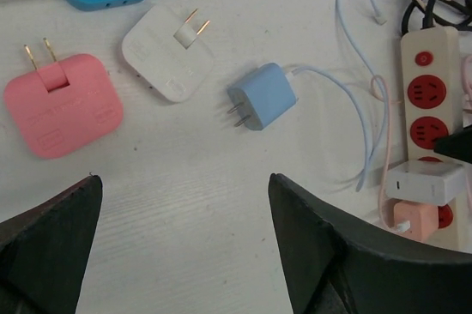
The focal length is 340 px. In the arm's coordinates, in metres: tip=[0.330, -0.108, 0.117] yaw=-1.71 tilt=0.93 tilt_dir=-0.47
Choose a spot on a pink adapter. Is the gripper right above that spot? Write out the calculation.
Pink adapter: at (64, 104)
Going straight down, the gripper lands at: (131, 159)
Offset right in the image: about -0.047 m
Offset up in the image: about 0.038 m
Image right, in the arm's axes = (cos(yaw), sin(yaw)) = (cos(-1.71), sin(-1.71)) = (-0.139, -0.990)
Image up, in the arm's axes = (-sin(yaw), cos(yaw)) = (0.990, -0.139)
Move = offset right * image right + offset up * image up = -0.047 * (-0.139, -0.990) + 0.038 * (0.990, -0.139) = (0.044, 0.041) m
Goal = tip + move = (0.330, -0.108) + (0.044, 0.041) = (0.374, -0.067) m
Length of the move = sqrt(0.044^2 + 0.041^2) = 0.060 m
Lined up (within 0.02 m)? 0.060 >= 0.02, so no
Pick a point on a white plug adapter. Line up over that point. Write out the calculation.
White plug adapter: at (419, 181)
Going straight down, the gripper lands at: (131, 159)
Offset right in the image: about 0.279 m
Offset up in the image: about -0.028 m
Image right, in the arm's axes = (cos(yaw), sin(yaw)) = (cos(-1.71), sin(-1.71)) = (-0.139, -0.990)
Image up, in the arm's axes = (-sin(yaw), cos(yaw)) = (0.990, -0.139)
Move = offset right * image right + offset up * image up = 0.279 * (-0.139, -0.990) + (-0.028) * (0.990, -0.139) = (-0.067, -0.272) m
Goal = tip + move = (0.330, -0.108) + (-0.067, -0.272) = (0.263, -0.380) m
Length of the move = sqrt((-0.067)^2 + (-0.272)^2) = 0.280 m
Lined up before moving (within 0.02 m)? 0.280 >= 0.02, so no
